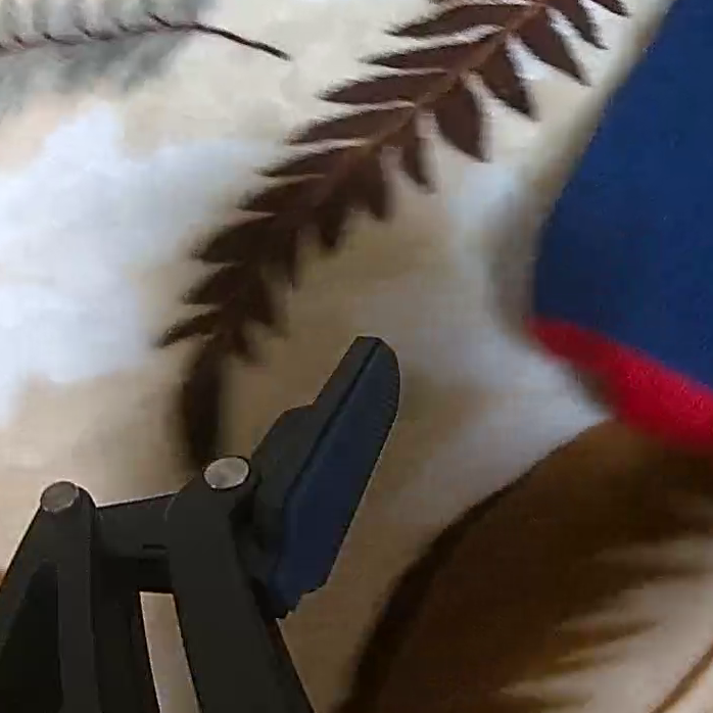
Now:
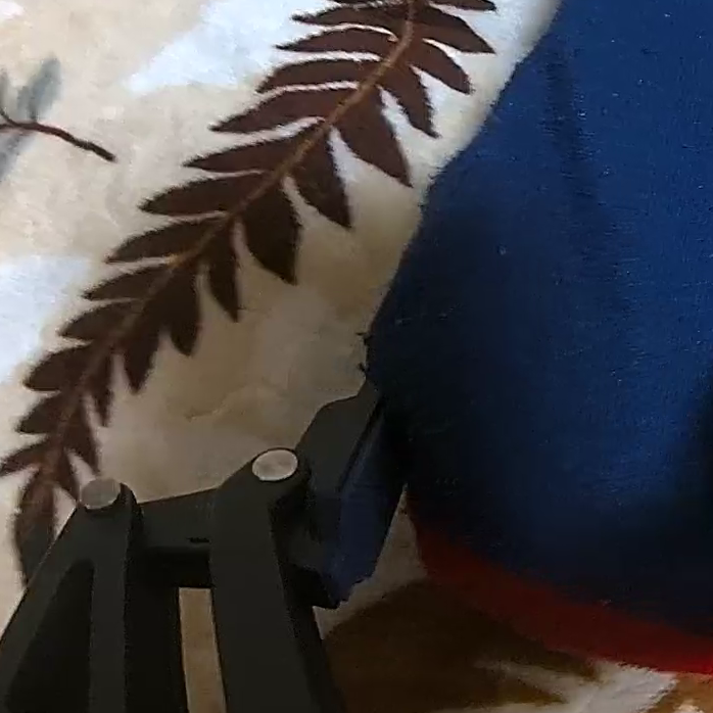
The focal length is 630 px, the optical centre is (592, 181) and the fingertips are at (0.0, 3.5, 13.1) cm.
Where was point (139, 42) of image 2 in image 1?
out of view
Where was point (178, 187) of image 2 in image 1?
[360, 81]
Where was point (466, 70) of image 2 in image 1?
out of view
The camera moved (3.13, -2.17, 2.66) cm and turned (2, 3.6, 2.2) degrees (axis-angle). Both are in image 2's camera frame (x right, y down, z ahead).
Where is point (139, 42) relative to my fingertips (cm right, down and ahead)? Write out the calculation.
Match in image 1: out of view, so can't triangulate
Depth by eye ≈ 16.1 cm
Right of the camera ≈ -14.6 cm
Down from the camera ≈ -4.5 cm
From the fingertips = (right, down, depth) - fingertips = (-14.6, -4.5, 16.1) - (0.0, 3.5, 13.1) = (-14.6, -8.0, 3.0) cm
Would closing now pinch that exact spot? no
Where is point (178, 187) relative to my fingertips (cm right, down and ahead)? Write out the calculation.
Match in image 1: (360, 81)
Lens distortion: too large to triangulate
Depth by eye ≈ 13.9 cm
Right of the camera ≈ -10.8 cm
Down from the camera ≈ 0.2 cm
From the fingertips = (right, down, depth) - fingertips = (-10.8, 0.2, 13.9) - (0.0, 3.5, 13.1) = (-10.8, -3.3, 0.8) cm
Would closing now pinch that exact spot? no
